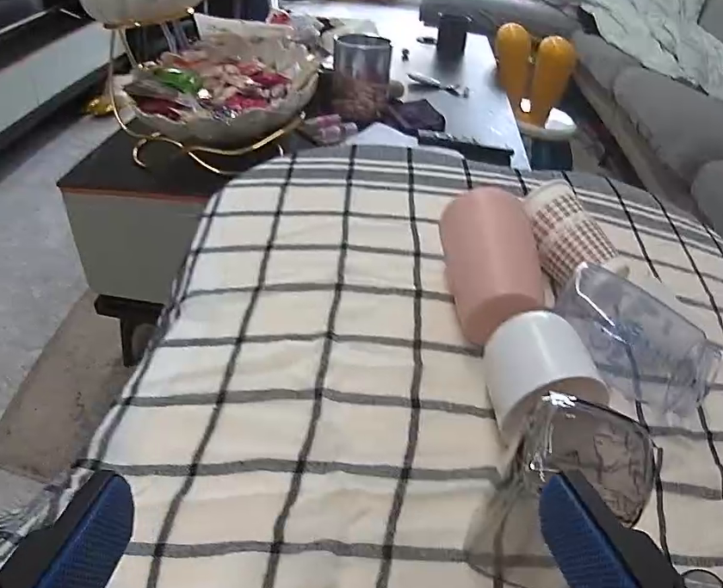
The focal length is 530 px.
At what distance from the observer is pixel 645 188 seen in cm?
148.3

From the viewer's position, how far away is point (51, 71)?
158.9 cm

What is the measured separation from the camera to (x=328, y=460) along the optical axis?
288 millimetres

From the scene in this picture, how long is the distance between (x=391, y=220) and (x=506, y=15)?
2243 mm

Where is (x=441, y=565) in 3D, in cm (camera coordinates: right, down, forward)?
(4.3, 13.8, 24.4)

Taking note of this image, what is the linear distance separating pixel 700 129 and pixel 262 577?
1453 millimetres

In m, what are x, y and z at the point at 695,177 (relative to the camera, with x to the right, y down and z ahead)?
(0.820, -0.297, 1.095)

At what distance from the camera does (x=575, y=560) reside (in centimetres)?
8.7

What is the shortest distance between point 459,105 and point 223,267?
0.751 m

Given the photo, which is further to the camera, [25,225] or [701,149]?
[25,225]

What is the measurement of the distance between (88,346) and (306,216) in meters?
0.728

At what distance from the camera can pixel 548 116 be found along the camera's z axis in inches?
54.04

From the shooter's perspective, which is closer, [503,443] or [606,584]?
[606,584]

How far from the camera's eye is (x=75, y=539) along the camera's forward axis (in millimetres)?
74

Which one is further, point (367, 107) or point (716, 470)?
point (367, 107)

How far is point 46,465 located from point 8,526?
2.150 feet

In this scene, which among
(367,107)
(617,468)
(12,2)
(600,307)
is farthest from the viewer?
(12,2)

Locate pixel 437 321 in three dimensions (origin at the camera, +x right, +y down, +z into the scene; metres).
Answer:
(0.056, 0.020, 0.384)

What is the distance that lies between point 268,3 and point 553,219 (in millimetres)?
3207

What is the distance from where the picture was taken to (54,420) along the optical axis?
0.826 metres

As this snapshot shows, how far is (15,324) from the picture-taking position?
1.002 m

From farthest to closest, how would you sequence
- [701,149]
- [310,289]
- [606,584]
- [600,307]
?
[701,149] → [310,289] → [600,307] → [606,584]

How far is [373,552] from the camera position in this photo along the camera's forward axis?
248mm
